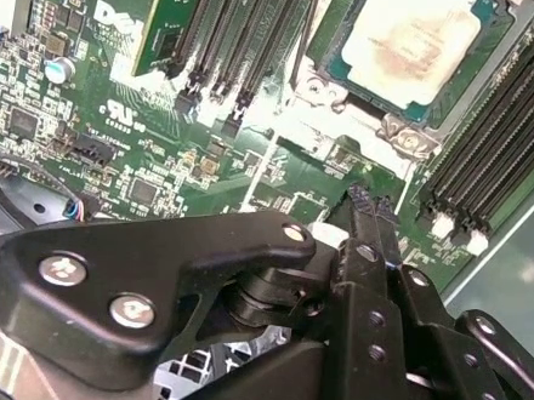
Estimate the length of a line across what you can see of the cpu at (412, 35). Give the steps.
True size: about 4.3 cm
Opposite edges: (363, 6), (459, 63)
Size in pixels = sqrt((459 - 363)^2 + (63 - 6)^2) = 112 px
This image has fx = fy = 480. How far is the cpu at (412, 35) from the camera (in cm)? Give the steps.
Distance = focal length * true size / size in pixels = 480 * 4.3 / 112 = 18.4 cm
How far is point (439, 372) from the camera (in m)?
0.092
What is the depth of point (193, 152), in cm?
22.1
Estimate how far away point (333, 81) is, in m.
0.196
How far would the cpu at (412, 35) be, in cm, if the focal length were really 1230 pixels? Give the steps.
Distance = focal length * true size / size in pixels = 1230 * 4.3 / 112 = 47.2 cm
